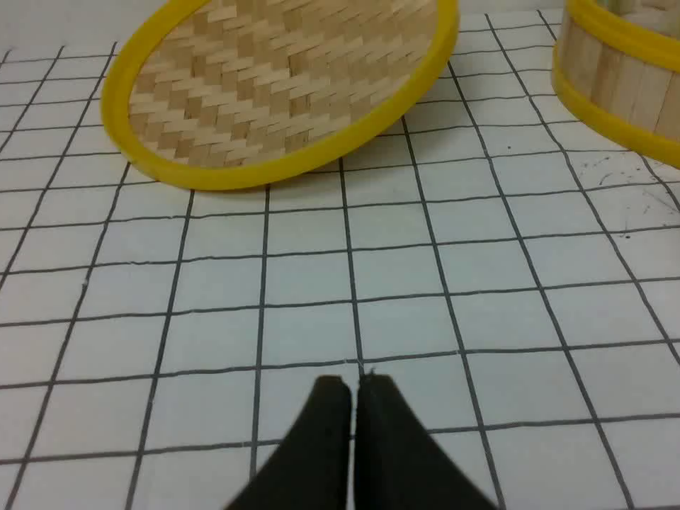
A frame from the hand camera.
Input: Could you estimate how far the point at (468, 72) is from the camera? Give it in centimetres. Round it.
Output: 51
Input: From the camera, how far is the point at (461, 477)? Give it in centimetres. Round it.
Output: 8
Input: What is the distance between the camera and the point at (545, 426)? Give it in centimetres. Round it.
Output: 27
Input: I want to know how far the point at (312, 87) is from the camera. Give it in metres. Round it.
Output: 0.45
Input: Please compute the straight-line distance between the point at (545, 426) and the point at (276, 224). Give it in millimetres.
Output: 186
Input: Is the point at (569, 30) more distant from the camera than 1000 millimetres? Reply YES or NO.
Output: NO
